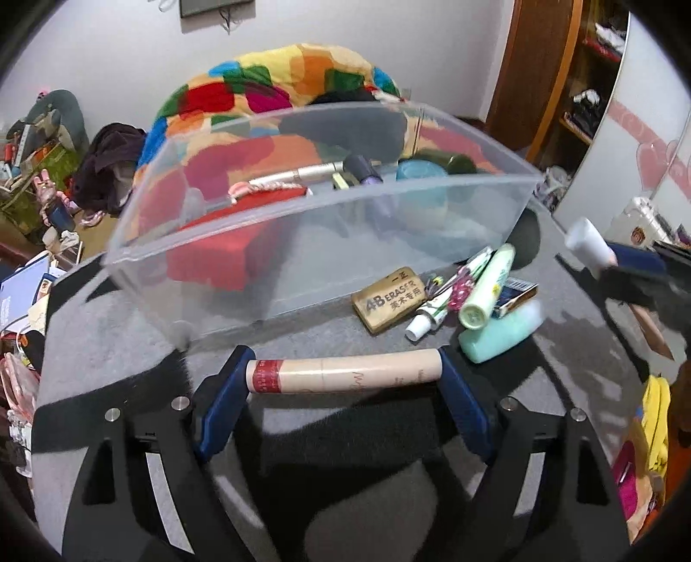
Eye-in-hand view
Query: Is the eraser over 5.7 centimetres across?
Result: No
Query: Imagine someone sliding the little box @ [516, 292] over to the eraser. Right or left, in the image?
Result: Left
Query: Which side of the image should the pale green tube @ [488, 285] move toward to become horizontally centred?
Result: Left
